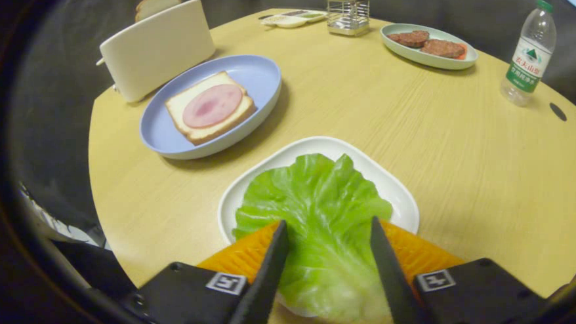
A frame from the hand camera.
Could you work out the distance between the small flat tray at column 292, row 19 and the pale green dish at column 393, row 45? No need to be exact. about 34 cm
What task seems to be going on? The gripper seems to be picking up a lettuce leaf to make a sandwich.
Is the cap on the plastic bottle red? No, the cap is green.
How much distance lies between the blue plate at column 259, row 71 and the spot at column 397, row 193, point to point? No need to be exact. about 27 cm
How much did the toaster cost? Can't tell from the photo.
